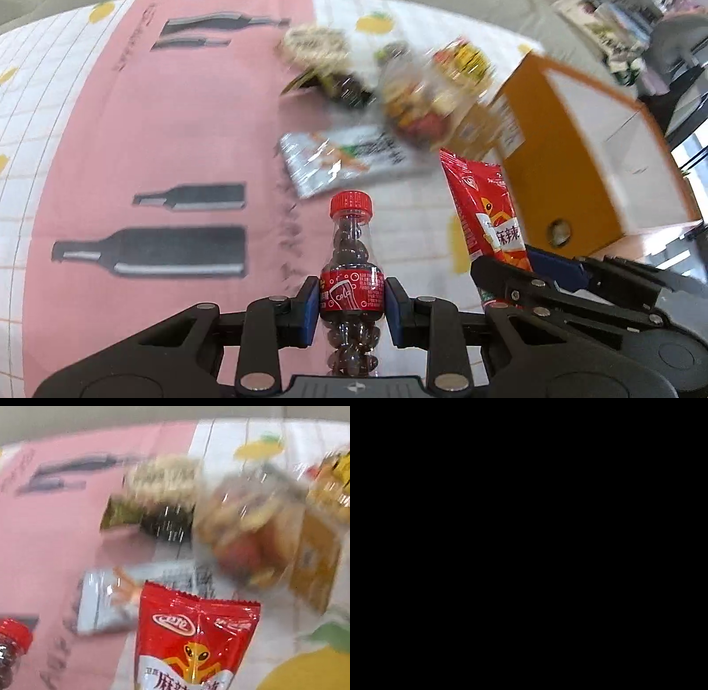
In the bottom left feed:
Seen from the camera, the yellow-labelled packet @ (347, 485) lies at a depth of 33 centimetres.
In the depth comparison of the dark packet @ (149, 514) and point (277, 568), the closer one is point (277, 568).
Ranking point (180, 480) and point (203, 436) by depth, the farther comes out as point (203, 436).
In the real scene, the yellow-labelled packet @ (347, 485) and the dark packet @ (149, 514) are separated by 18 centimetres, point to point.
